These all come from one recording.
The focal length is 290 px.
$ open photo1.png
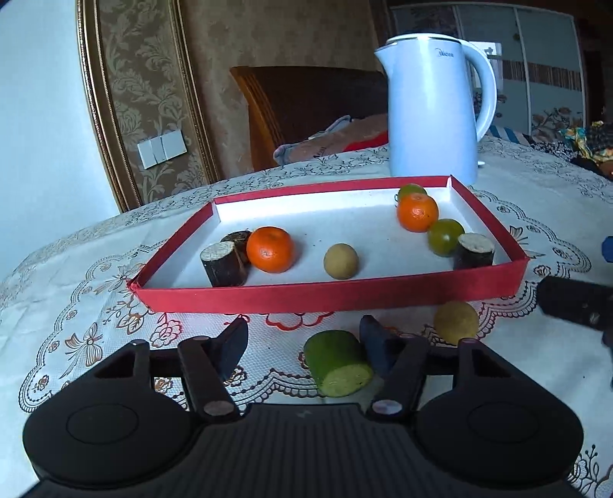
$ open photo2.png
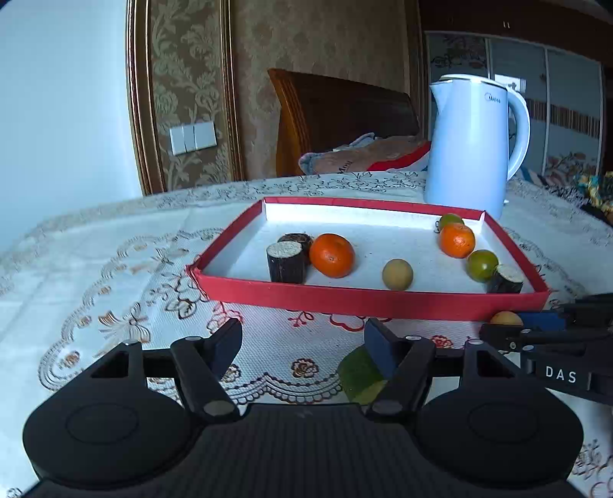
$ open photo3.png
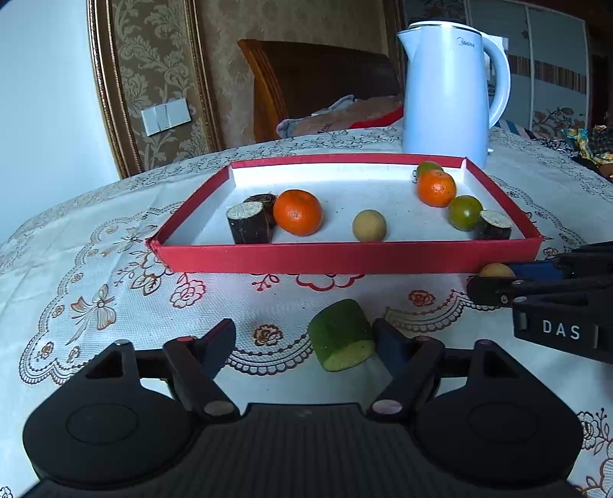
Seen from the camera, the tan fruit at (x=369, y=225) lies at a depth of 224 mm.
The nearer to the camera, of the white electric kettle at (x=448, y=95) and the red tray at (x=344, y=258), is the red tray.
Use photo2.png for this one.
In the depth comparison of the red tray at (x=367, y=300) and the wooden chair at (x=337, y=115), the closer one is the red tray.
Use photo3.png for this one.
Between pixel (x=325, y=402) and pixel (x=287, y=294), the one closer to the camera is pixel (x=325, y=402).
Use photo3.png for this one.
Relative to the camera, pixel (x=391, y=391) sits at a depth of 65 mm.
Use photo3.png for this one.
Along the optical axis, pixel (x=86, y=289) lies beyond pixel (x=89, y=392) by 176 mm.
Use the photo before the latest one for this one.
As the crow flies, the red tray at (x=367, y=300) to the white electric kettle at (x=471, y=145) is 325 mm.
